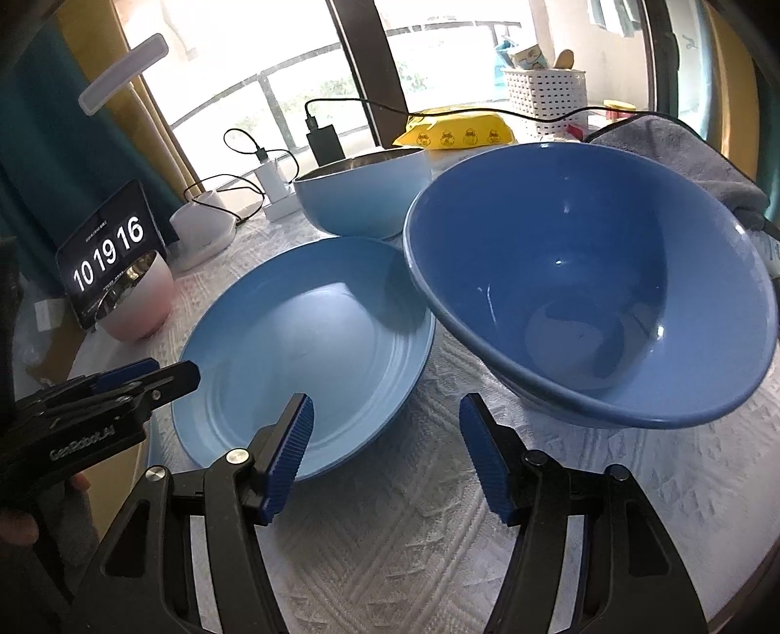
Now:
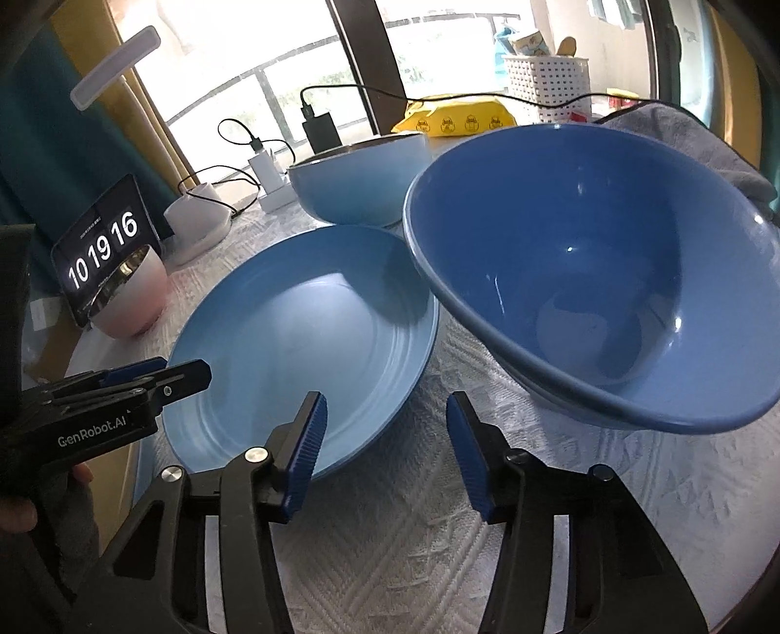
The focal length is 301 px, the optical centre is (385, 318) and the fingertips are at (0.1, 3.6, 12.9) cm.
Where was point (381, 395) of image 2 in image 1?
[381, 398]
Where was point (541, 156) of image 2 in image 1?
[535, 174]
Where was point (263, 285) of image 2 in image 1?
[269, 293]
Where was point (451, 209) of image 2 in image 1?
[448, 227]
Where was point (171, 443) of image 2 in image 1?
[181, 440]
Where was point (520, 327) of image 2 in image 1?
[511, 336]
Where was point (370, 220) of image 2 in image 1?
[372, 232]
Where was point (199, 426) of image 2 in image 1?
[208, 425]
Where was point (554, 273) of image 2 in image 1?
[544, 285]
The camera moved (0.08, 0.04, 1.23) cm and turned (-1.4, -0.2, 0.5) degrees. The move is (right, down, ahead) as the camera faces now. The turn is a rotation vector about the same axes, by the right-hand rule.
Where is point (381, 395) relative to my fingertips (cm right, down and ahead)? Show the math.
Same point in image 1: (381, 398)
Lens distortion: small
Without the rotation = (381, 398) rotated by (1.4, 0.2, -0.5) degrees = (383, 390)
Shift in y = 390 - 395 = -5 px, too small to triangulate
Depth ≈ 14.4 cm
Right of the camera = (x - centre x) · depth / focal length = (381 - 385) · 14.4 / 301 = -0.2 cm
Down from the camera = (y - centre y) · depth / focal length = (395 - 318) · 14.4 / 301 = 3.7 cm
From the fingertips = (right, down, depth) - fingertips = (-0.2, 3.7, 14.4) - (0.1, 3.6, 12.9) = (-0.3, 0.1, 1.5) cm
Would the fingertips close on that exact spot? maybe
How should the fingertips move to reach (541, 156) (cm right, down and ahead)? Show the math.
Same point in image 1: (535, 174)
Lens distortion: too large to triangulate
Depth ≈ 12.9 cm
Right of the camera ≈ 8.4 cm
Down from the camera ≈ -8.7 cm
From the fingertips = (right, down, depth) - fingertips = (8.4, -8.7, 12.9) - (0.1, 3.6, 12.9) = (8.3, -12.3, 0.0) cm
Would the fingertips close on that exact spot? no
